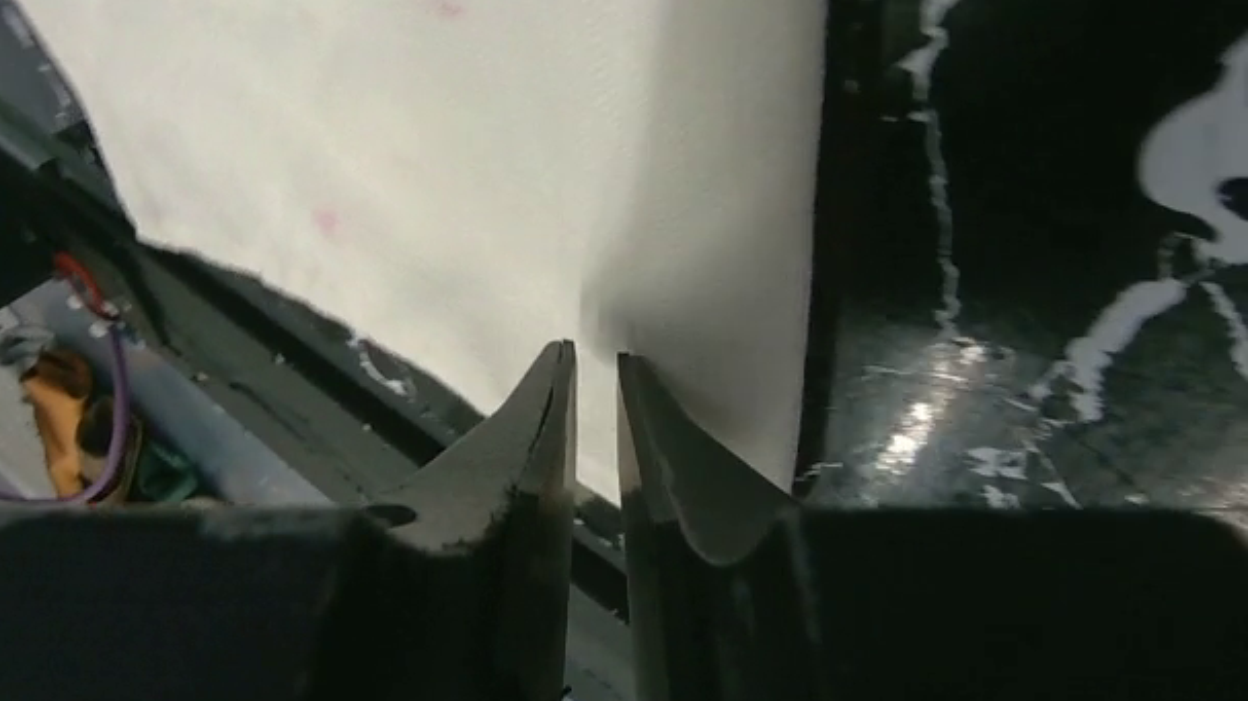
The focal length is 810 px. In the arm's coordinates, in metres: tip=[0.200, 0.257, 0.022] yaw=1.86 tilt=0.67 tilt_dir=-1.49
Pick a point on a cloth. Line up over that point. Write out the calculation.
Cloth: at (432, 44)
Where the gripper would land: (609, 347)
Gap right in the picture ≈ -0.039 m
Gap up in the picture ≈ 0.050 m
Picture right, in the arm's axes = (cos(yaw), sin(yaw)) = (cos(1.86), sin(1.86)) = (-0.285, 0.958)
Picture up, in the arm's axes = (-sin(yaw), cos(yaw)) = (-0.958, -0.285)
Move = gap right × picture right + gap up × picture up = -0.039 × (-0.285, 0.958) + 0.050 × (-0.958, -0.285) = (-0.037, -0.052) m
Goal = tip + move = (0.200, 0.257) + (-0.037, -0.052) = (0.163, 0.205) m
Distance to move = √((-0.037)² + (-0.052)²) = 0.064 m
Already lined up (within 0.02 m)? 0.064 ≥ 0.02, so no
